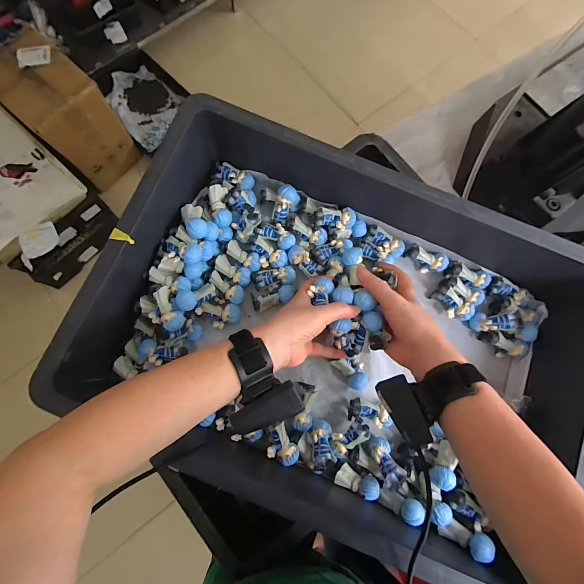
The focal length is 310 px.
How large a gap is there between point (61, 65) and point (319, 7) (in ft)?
4.746

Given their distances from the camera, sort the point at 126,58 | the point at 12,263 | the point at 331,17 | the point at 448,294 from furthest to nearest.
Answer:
the point at 331,17 → the point at 126,58 → the point at 12,263 → the point at 448,294

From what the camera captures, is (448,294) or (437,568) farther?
(448,294)

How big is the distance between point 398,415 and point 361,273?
168 mm

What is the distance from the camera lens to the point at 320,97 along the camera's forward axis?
1.473m

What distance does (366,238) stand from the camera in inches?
18.92

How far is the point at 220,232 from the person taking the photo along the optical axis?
0.448 metres

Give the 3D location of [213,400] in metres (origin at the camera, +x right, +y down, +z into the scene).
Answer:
(-0.071, 0.100, 0.277)

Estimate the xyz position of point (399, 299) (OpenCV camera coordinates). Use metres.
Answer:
(0.124, 0.010, 0.364)

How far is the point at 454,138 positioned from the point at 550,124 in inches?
8.27

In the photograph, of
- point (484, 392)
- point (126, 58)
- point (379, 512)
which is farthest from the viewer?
point (126, 58)

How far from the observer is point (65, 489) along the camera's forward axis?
198 millimetres

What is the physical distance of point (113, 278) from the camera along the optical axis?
0.353 meters

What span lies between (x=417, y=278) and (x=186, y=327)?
35.2 centimetres

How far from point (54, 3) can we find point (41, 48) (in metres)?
0.340

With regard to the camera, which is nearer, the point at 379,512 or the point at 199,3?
the point at 379,512

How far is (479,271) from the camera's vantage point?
18.76 inches

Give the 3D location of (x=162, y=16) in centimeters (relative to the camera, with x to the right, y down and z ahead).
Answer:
(-57.6, -121.3, 140.4)

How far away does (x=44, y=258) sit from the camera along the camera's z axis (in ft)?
3.560

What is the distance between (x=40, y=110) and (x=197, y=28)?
0.944 meters

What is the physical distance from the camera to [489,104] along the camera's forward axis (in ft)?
2.471

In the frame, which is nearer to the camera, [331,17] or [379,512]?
[379,512]

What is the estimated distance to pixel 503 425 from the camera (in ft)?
0.876
